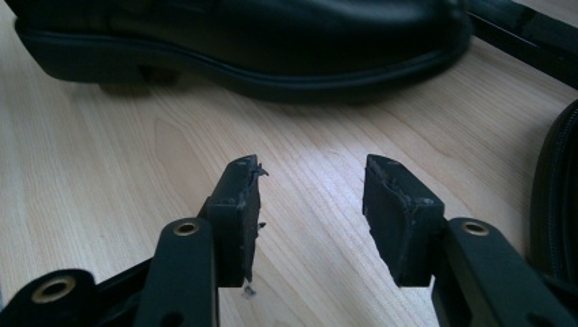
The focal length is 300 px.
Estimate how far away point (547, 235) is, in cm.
12.7
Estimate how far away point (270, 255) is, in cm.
15.9
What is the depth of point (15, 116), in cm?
24.1
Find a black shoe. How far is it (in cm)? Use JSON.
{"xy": [300, 51], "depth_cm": 15.4}
